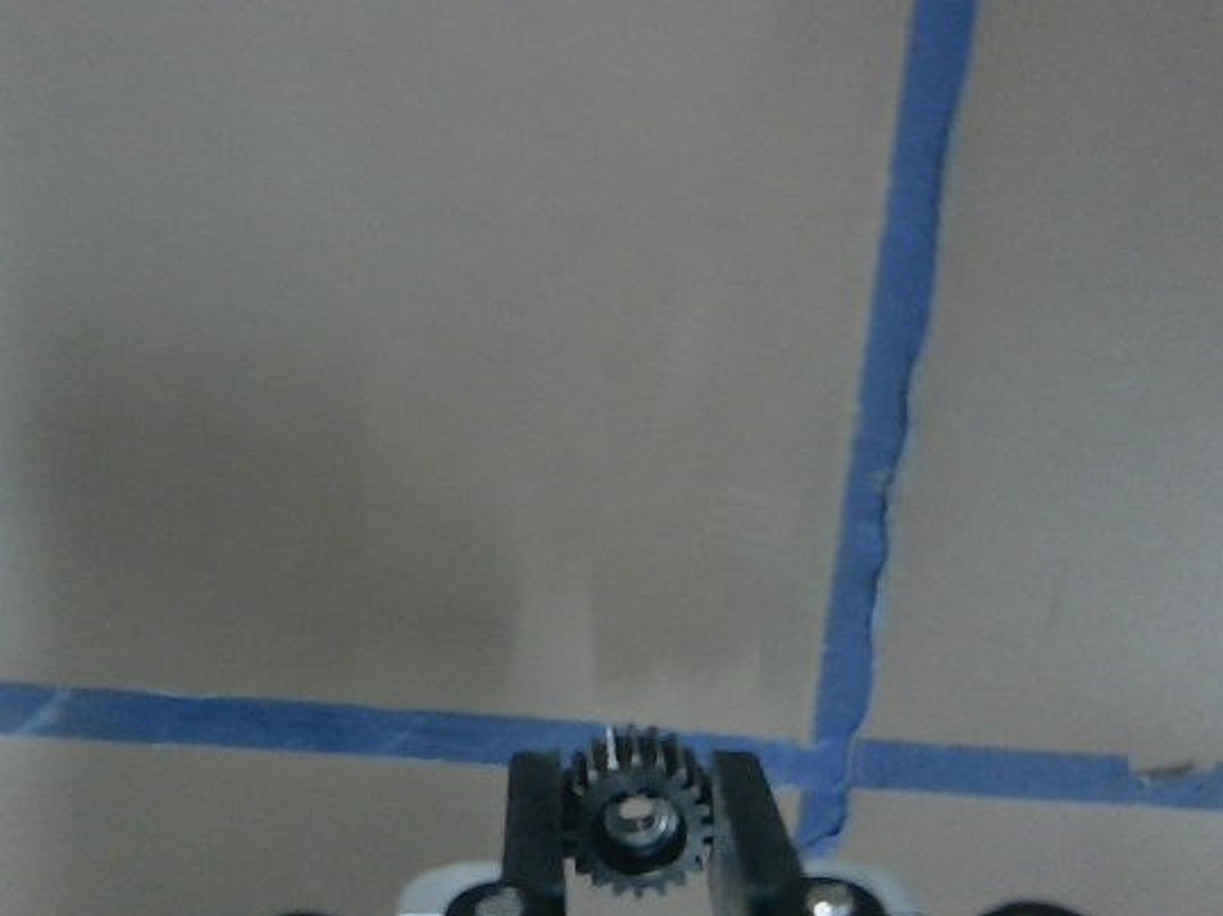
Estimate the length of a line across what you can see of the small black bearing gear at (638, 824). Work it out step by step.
Real size ≈ 2.3 cm
Endpoints: (638, 730), (638, 894)
Apparent size = 894 − 730 = 164 px
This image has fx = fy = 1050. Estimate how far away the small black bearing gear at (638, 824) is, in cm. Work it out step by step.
Distance = focal length × real size / apparent size = 1050 × 2.3 / 164 = 14.7 cm
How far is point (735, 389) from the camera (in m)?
0.202
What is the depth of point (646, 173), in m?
0.193
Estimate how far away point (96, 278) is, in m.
0.196
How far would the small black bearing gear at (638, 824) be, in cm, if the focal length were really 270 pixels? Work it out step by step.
Distance = focal length × real size / apparent size = 270 × 2.3 / 164 = 3.8 cm
